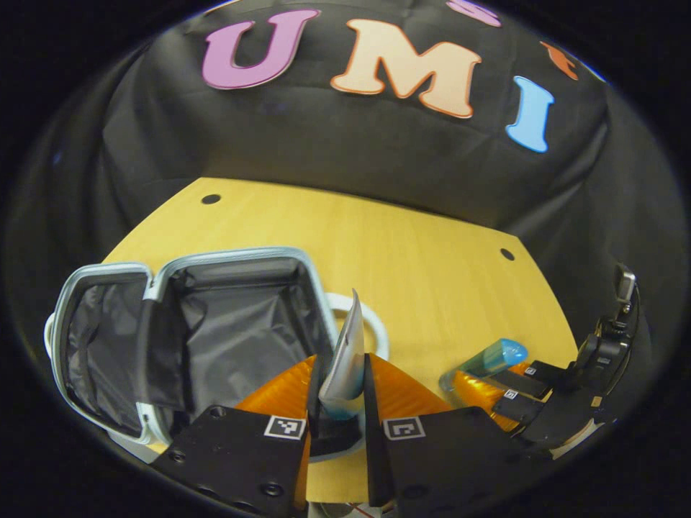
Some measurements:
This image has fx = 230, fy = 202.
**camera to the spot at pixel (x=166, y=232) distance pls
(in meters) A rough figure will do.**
0.40 meters.

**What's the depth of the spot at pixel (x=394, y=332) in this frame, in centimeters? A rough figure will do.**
33 centimeters.

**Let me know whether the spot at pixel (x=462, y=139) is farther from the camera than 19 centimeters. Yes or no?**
Yes.

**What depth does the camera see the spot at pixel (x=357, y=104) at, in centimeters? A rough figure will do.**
42 centimeters.

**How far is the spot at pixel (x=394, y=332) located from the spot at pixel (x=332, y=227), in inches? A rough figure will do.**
11 inches.

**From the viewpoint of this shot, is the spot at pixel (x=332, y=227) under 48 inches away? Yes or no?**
Yes.

